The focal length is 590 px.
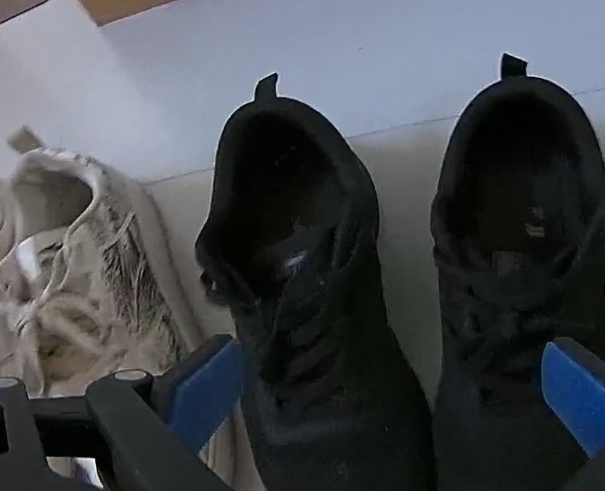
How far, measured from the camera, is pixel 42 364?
32.7 centimetres

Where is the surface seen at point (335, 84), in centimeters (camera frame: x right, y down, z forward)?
(2.4, -12.7, 45.8)

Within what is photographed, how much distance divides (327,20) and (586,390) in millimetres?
450

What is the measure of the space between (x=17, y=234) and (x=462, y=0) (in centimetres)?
39.6

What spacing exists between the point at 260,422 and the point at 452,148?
0.589 feet

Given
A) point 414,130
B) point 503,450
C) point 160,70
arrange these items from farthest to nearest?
point 160,70
point 414,130
point 503,450

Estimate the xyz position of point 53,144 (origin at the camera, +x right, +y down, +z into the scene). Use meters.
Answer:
(-0.246, -0.093, 0.538)

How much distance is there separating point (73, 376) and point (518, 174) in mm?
282

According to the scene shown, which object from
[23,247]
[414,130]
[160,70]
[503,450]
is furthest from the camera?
[160,70]

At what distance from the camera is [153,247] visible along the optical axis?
40.2 centimetres

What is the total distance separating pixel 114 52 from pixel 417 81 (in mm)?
319

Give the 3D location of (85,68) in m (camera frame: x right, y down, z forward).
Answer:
(-0.231, -0.178, 0.571)

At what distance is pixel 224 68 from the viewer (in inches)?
19.82

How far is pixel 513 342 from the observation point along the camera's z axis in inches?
9.84

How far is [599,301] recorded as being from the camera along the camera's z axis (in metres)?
0.256

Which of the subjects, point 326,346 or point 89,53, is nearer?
point 326,346

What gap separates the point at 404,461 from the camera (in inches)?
11.21

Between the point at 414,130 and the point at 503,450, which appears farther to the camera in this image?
the point at 414,130

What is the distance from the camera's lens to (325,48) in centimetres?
47.7

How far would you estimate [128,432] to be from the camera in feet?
0.262

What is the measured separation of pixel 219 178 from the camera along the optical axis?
1.139 feet

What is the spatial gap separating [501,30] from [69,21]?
1.578 ft

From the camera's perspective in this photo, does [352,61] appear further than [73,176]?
Yes
